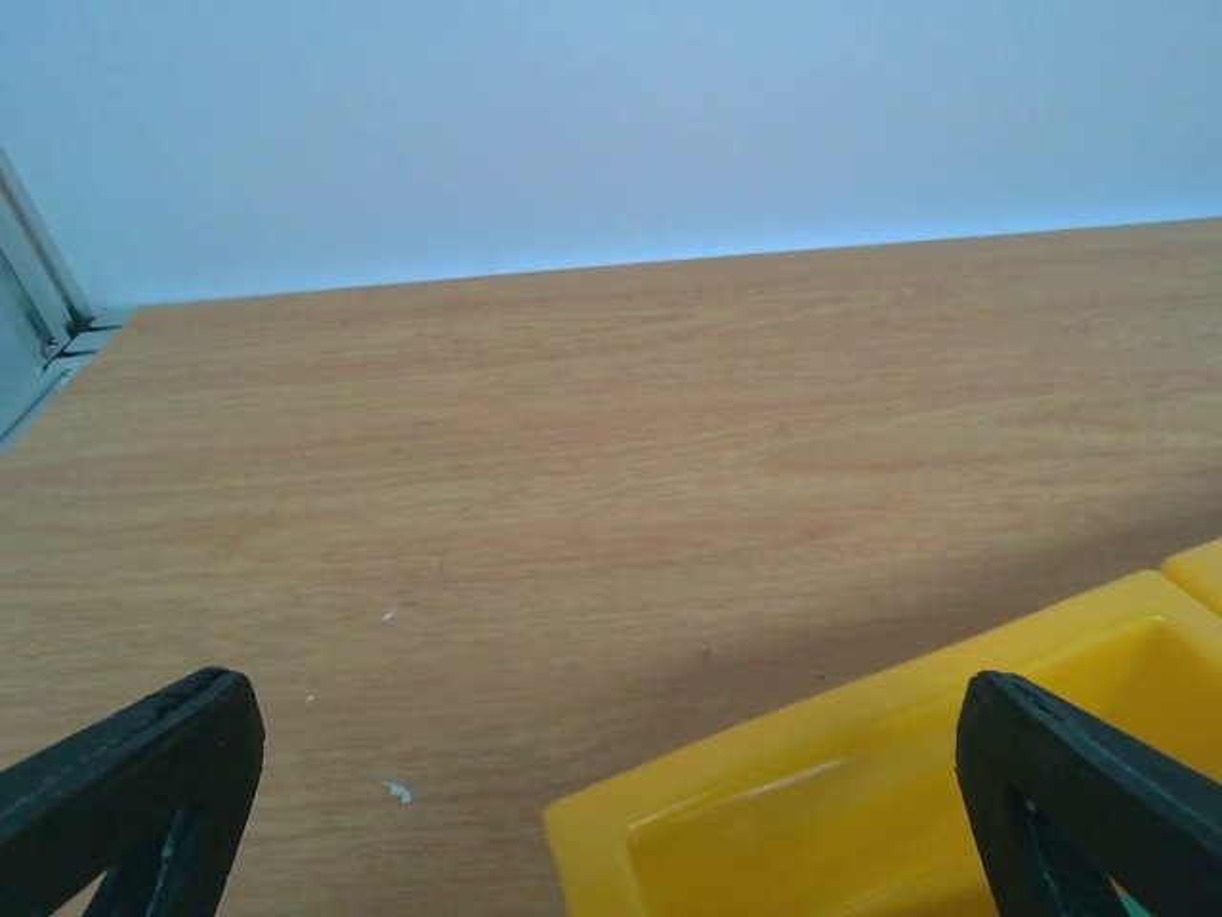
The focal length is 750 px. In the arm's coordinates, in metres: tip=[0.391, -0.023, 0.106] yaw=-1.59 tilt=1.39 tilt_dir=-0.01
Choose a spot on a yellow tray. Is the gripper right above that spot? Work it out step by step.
Yellow tray: pixel (749, 826)
Going straight down, the gripper lands at: (623, 872)
Offset right in the image ≈ 0.023 m
Offset up in the image ≈ 0.012 m
Image right, in the arm's axes = (cos(yaw), sin(yaw)) = (cos(-1.59), sin(-1.59)) = (-0.019, -1.000)
Image up, in the arm's axes = (-sin(yaw), cos(yaw)) = (1.000, -0.019)
Move = offset right × image right + offset up × image up = 0.023 × (-0.019, -1.000) + 0.012 × (1.000, -0.019) = (0.012, -0.023) m
New position = tip + move = (0.391, -0.023) + (0.012, -0.023) = (0.403, -0.046) m
Distance to move = √(0.012² + (-0.023)²) = 0.026 m
Lined up (within 0.02 m)? 0.026 ≥ 0.02, so no
